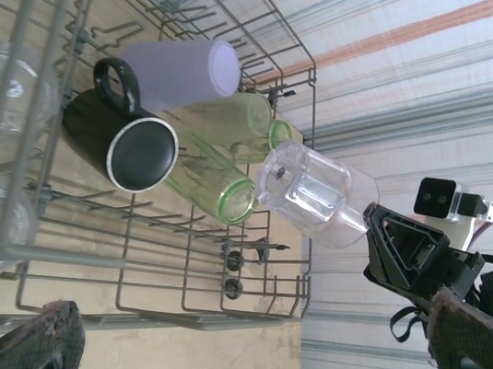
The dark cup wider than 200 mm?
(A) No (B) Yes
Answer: (A) No
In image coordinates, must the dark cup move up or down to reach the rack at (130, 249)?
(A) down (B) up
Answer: (A) down
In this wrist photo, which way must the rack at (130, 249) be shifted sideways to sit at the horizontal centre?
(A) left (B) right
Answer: (B) right
